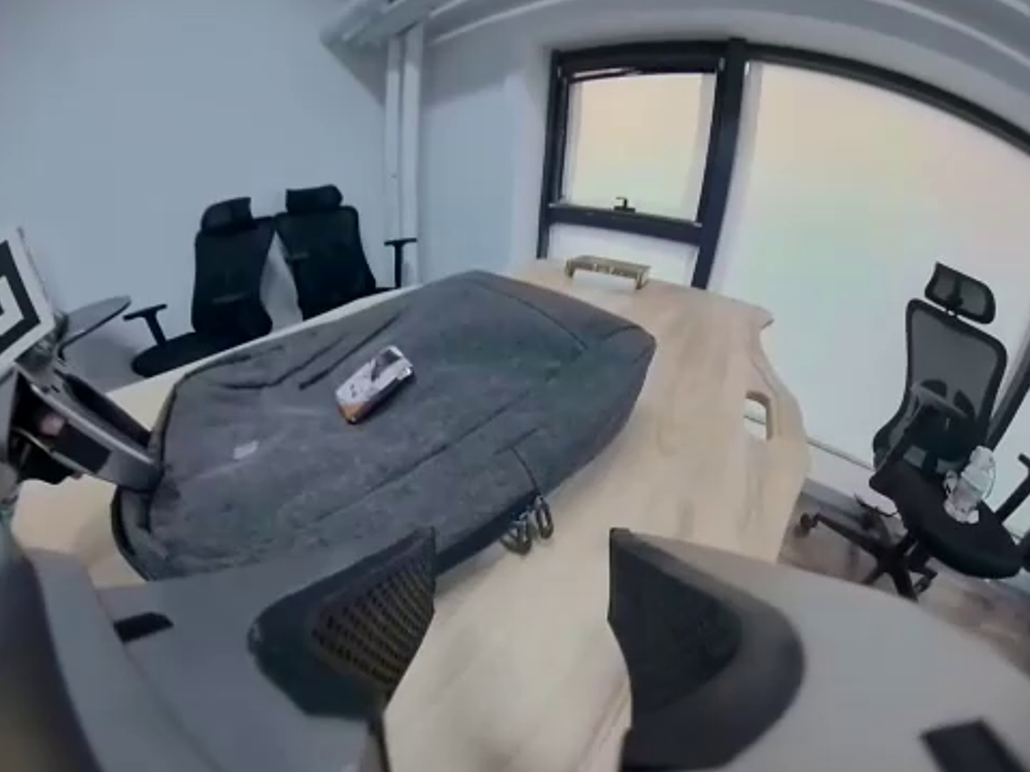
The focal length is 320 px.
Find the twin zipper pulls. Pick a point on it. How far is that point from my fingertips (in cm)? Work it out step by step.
Where the fingertips would meet: pixel (502, 528), depth ≈ 10.7 cm
Twin zipper pulls: pixel (528, 520), depth ≈ 18.8 cm
Ahead = object depth - fingertip depth = 18.8 - 10.7 = 8.1 cm
Right of the fingertips ≈ 1.1 cm
Down from the fingertips ≈ 3.5 cm
Distance = √(ahead² + right² + down²) = √(8.1² + 1.1² + 3.5²) = 8.9 cm
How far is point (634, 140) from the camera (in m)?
1.282
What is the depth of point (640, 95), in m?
1.164
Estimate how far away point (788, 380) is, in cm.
122.4
